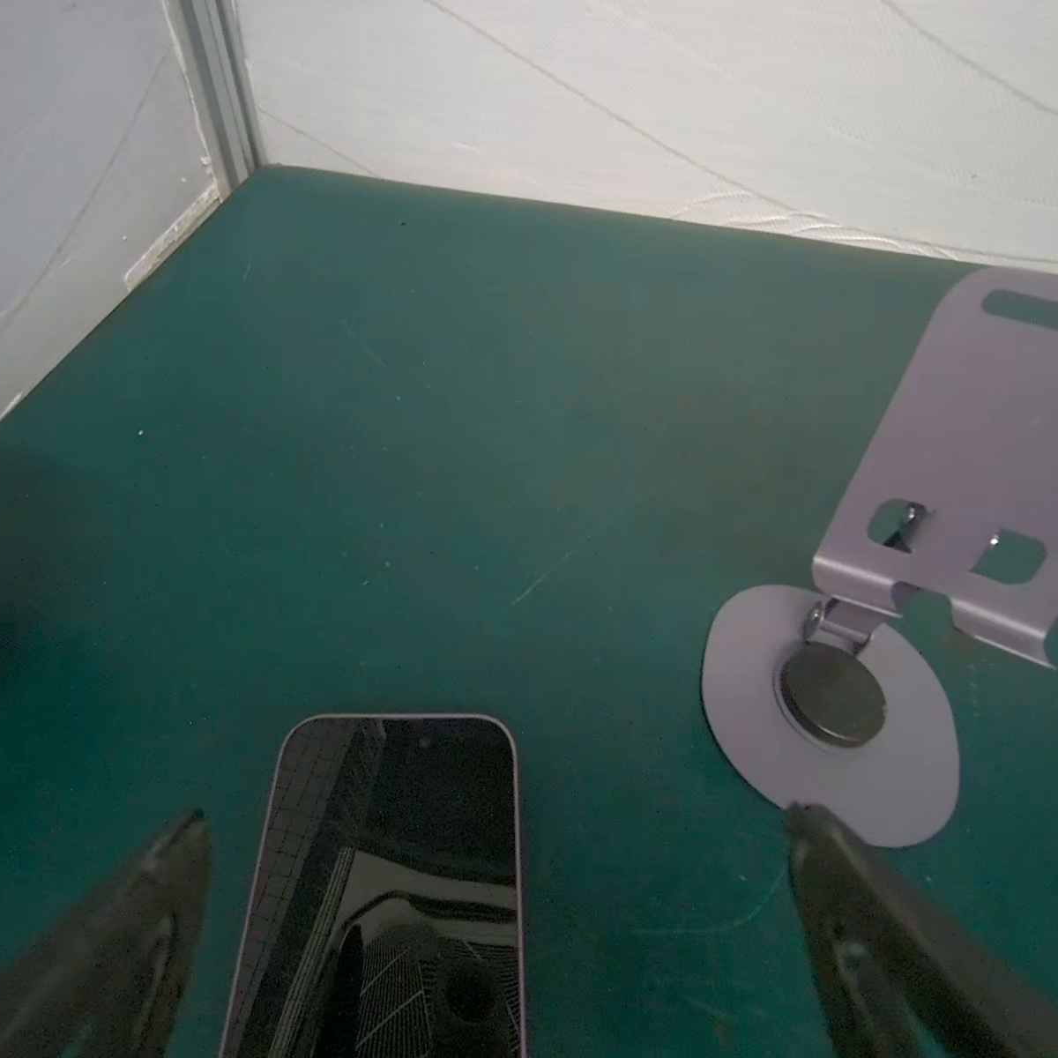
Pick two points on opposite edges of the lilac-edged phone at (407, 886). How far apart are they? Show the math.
True size ≈ 7.2 cm
Opposite edges: (252, 886), (522, 886)
Apparent size = 522 - 252 = 270 px
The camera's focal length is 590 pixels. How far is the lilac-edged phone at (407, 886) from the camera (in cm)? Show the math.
Depth = focal length × true size / apparent size = 590 × 7.2 / 270 = 15.7 cm
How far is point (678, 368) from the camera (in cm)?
30.7
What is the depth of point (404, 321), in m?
0.322
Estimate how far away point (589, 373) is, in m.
0.301
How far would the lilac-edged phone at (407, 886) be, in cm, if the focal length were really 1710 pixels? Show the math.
Depth = focal length × true size / apparent size = 1710 × 7.2 / 270 = 45.6 cm
